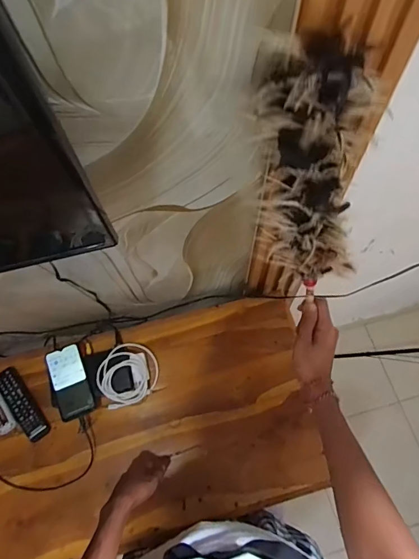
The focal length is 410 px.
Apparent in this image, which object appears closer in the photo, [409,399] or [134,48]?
[134,48]

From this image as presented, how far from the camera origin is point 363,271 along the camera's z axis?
109.9 cm

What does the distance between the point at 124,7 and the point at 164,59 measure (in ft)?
0.21

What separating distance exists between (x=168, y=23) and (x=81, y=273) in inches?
20.57

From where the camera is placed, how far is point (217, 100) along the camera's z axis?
0.49m

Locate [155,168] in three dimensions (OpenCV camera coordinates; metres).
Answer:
(-0.077, -0.159, 0.583)

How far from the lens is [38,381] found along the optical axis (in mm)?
901

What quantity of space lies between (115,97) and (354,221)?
0.79 meters

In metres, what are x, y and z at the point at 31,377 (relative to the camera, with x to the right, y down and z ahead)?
(-0.397, 0.218, 0.908)

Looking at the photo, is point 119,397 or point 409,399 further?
point 409,399

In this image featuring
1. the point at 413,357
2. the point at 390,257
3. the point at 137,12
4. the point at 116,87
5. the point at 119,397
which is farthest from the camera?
the point at 413,357

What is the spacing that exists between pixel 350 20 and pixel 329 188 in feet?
0.59

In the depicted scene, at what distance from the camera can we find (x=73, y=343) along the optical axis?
91.1 cm

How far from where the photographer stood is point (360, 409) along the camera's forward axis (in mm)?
1663

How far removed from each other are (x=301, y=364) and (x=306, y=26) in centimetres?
42.0

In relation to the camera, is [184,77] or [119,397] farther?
[119,397]

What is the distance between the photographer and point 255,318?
96.7 cm

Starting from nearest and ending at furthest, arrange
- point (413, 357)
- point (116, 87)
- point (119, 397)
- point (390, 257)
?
point (116, 87) < point (119, 397) < point (390, 257) < point (413, 357)

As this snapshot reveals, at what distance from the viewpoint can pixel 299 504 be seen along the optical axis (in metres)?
1.47

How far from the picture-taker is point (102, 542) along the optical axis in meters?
0.58

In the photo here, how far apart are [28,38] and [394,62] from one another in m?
0.42

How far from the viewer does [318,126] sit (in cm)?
43.5

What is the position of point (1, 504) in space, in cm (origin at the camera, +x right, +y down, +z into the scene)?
(-41.8, 45.2, 81.5)
